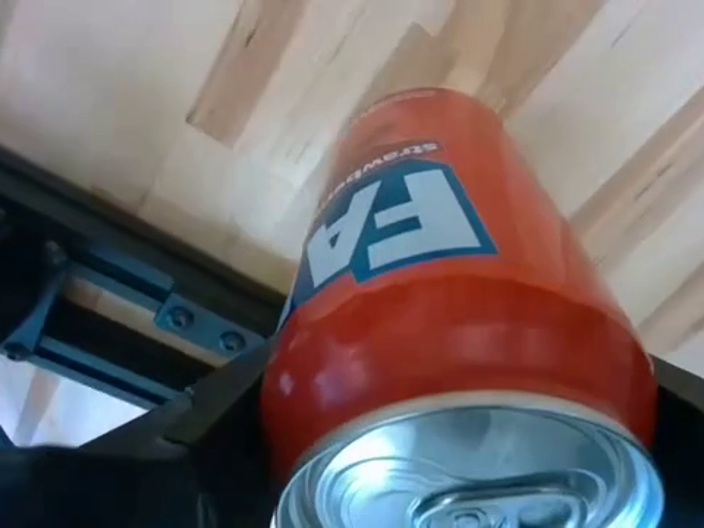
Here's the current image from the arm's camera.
Input: Less than 0.1 meters from the camera: is that where the red soda can at x=426, y=279 is?
Output: Yep
Input: depth from camera for the surface at x=684, y=376
Measure in meters. Digits only.
Output: 0.075
Input: Calculate the distance from the red soda can at x=426, y=279 to the surface at x=335, y=503. Measure in meters. Digits only.
Output: 0.037
Input: what is distance of the surface at x=386, y=37 to the camera
Measure in meters. Digits only.
Output: 0.143
Input: distance camera the surface at x=335, y=503
Measure in meters. Digits only.
Output: 0.072
Input: What's the camera's distance to the surface at x=625, y=53? Measure in meters. Digits only.
Output: 0.139
